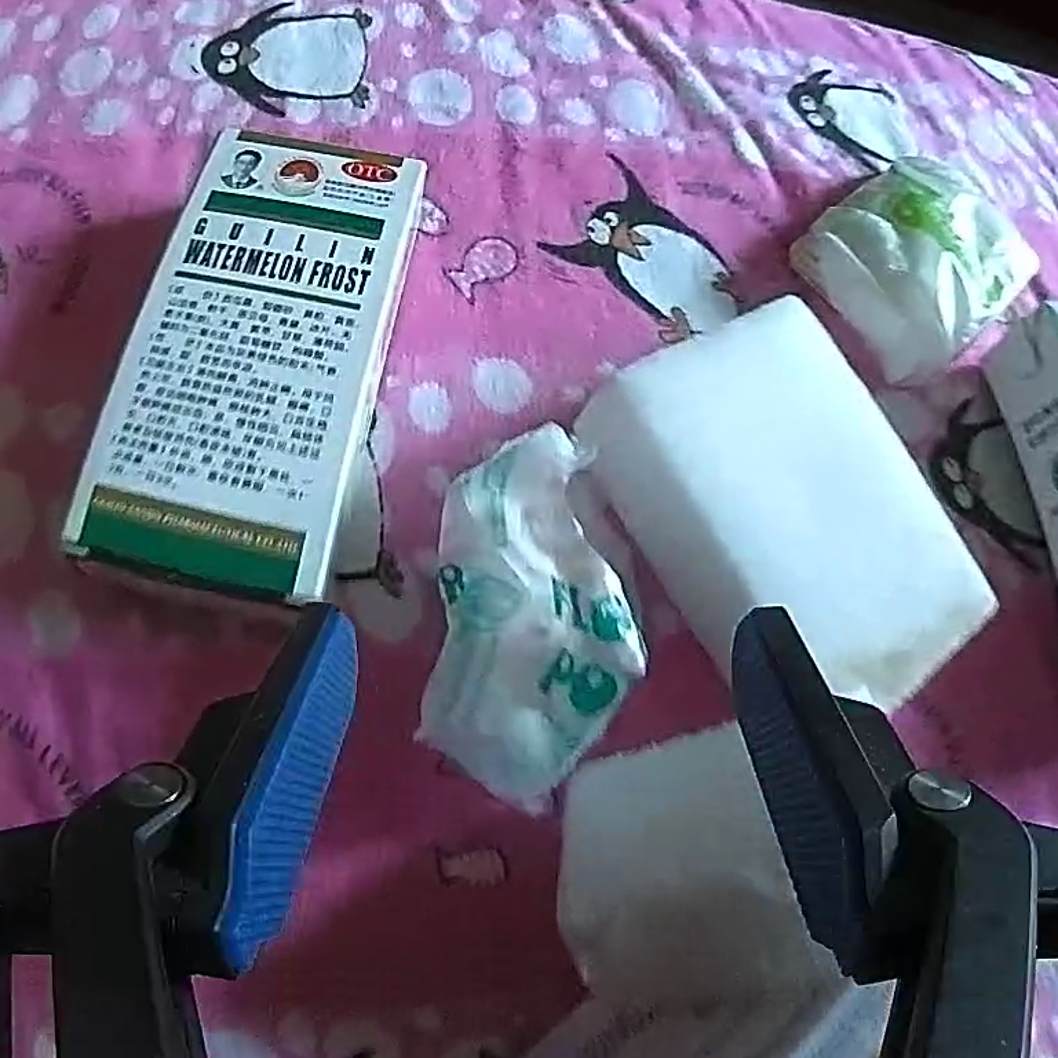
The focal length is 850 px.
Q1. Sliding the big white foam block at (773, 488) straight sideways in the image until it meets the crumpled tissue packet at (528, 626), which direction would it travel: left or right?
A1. left

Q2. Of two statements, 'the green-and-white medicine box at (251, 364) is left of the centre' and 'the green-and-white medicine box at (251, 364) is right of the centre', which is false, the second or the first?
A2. the second

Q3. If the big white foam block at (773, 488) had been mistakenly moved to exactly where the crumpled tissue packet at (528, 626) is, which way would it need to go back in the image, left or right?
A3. right

